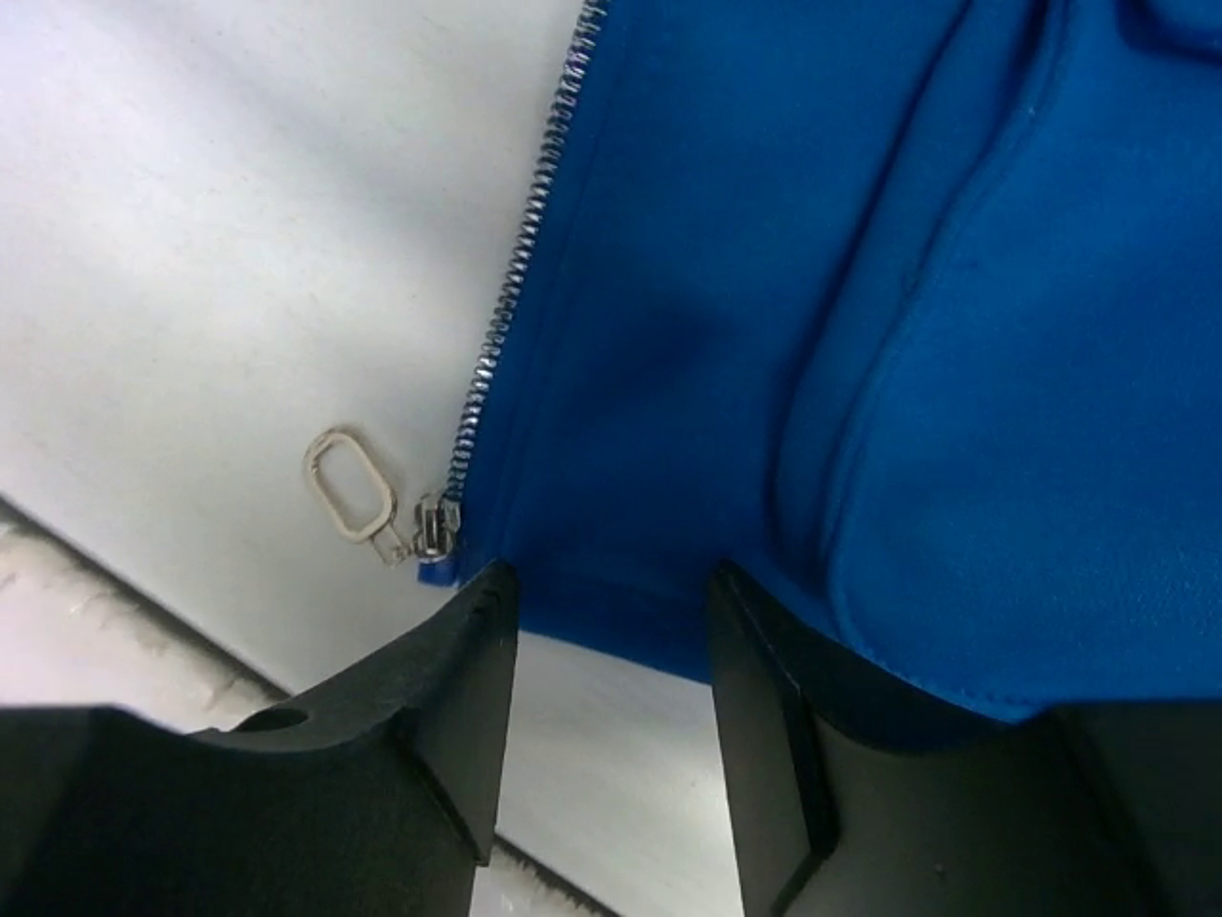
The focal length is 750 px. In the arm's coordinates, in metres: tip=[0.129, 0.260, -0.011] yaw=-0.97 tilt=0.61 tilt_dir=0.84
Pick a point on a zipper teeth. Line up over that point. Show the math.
Zipper teeth: pixel (583, 39)
Spot straight below the gripper: (610, 580)
Gap right in the picture: about -0.002 m
Gap up in the picture: about 0.096 m
Picture right, in the arm's axes = (cos(yaw), sin(yaw)) = (cos(-0.97), sin(-0.97)) = (0.565, -0.825)
Picture up, in the arm's axes = (-sin(yaw), cos(yaw)) = (0.825, 0.565)
Move = gap right * picture right + gap up * picture up = -0.002 * (0.565, -0.825) + 0.096 * (0.825, 0.565) = (0.078, 0.056) m
Goal = tip + move = (0.129, 0.260) + (0.078, 0.056) = (0.207, 0.316) m
Distance to move = sqrt(0.078^2 + 0.056^2) = 0.096 m
Lined up to begin with (within 0.02 m)? 0.096 >= 0.02, so no
